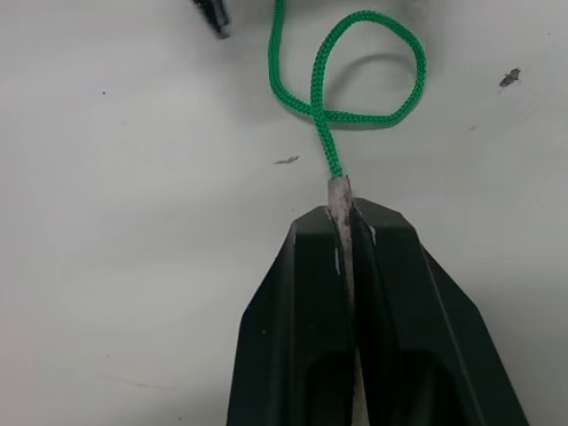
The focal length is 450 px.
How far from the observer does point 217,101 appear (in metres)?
0.119

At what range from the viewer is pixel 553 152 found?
0.337 ft

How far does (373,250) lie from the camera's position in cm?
7.1

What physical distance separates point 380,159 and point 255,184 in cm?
3.0

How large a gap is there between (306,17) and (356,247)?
2.86 inches

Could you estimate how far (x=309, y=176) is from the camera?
0.109 m

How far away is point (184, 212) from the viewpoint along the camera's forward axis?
108 mm

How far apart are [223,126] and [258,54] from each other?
24 mm

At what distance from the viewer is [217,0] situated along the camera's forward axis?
86mm

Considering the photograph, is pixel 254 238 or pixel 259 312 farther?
pixel 254 238

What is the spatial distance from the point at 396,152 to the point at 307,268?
50mm

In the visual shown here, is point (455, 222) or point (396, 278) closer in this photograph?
point (396, 278)

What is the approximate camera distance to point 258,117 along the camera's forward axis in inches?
4.58

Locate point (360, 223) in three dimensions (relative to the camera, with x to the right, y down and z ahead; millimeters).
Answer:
(14, 2, 82)

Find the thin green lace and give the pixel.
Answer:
(321, 109)

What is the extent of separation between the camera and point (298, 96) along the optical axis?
0.374ft

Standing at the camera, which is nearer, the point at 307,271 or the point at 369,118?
the point at 307,271

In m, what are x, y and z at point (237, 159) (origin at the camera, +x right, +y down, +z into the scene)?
(-0.012, -0.013, 0.112)
